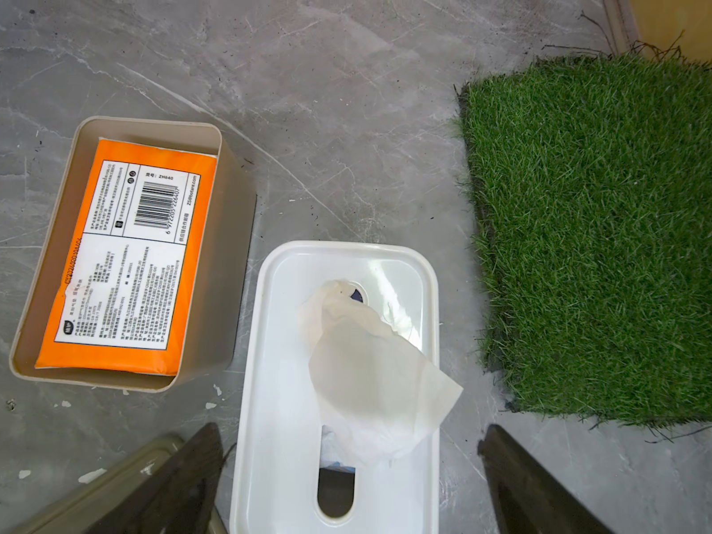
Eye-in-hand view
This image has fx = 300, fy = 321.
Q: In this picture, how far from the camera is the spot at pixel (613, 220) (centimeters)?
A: 28.8 cm
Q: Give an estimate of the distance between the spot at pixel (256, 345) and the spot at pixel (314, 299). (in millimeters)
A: 49 mm
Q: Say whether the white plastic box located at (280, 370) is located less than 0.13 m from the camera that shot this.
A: nope
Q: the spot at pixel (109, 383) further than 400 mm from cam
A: nope
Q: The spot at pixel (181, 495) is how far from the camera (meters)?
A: 0.072 m
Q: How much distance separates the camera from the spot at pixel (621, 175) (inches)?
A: 11.6 in
